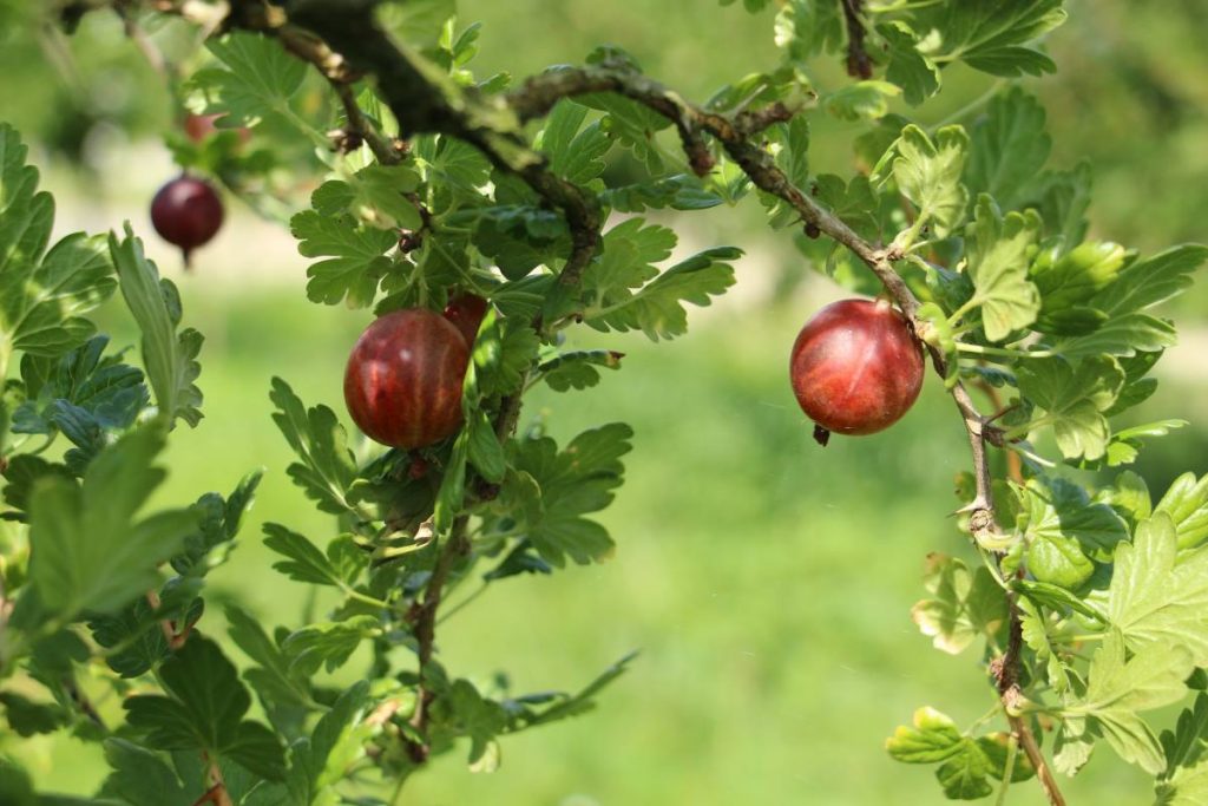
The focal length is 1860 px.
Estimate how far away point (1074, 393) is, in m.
0.26
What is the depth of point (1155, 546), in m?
0.26
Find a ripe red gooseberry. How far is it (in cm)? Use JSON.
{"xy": [855, 367], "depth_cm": 26.9}
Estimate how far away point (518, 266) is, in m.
0.26
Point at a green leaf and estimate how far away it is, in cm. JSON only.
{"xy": [159, 331], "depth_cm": 23.9}
